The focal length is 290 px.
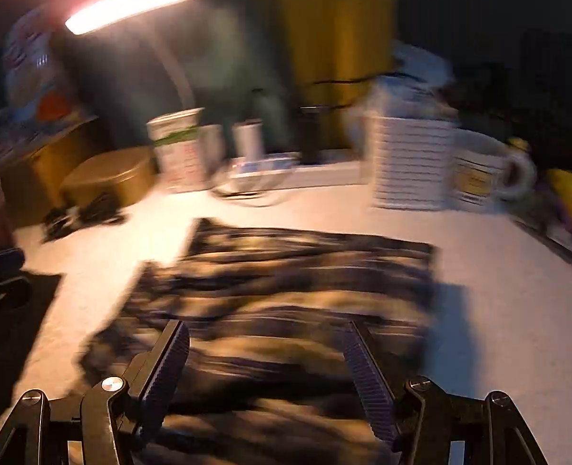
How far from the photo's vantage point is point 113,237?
360 millimetres

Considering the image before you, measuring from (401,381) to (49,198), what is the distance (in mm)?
544

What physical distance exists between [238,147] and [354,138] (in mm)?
187

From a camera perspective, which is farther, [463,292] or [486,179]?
[486,179]

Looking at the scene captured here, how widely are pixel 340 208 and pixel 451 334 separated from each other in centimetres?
20.7

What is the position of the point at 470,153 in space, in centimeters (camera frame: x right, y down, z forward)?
(22.1, -9.7, 29.2)

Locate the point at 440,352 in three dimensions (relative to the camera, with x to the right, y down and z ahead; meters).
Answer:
(0.125, 0.093, 0.196)

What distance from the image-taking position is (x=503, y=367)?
0.17 m

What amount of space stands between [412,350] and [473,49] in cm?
44.0

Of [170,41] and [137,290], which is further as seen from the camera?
[170,41]

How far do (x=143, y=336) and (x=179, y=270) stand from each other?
63 mm

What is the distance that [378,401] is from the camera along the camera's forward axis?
7.3 centimetres

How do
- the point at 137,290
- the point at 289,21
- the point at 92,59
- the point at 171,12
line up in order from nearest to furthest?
the point at 137,290 → the point at 171,12 → the point at 289,21 → the point at 92,59

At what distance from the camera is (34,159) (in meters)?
0.33

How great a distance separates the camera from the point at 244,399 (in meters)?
0.14

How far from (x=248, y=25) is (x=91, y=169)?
352 millimetres

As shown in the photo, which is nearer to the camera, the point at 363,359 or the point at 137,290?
the point at 363,359

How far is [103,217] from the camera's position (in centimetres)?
38.8

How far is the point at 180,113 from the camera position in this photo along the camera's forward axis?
1.232ft

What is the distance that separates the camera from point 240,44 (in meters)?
0.31

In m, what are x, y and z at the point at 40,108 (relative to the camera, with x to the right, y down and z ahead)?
(-0.435, -0.234, 0.350)

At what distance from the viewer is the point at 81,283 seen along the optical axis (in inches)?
11.53

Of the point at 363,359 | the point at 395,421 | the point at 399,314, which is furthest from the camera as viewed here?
the point at 399,314
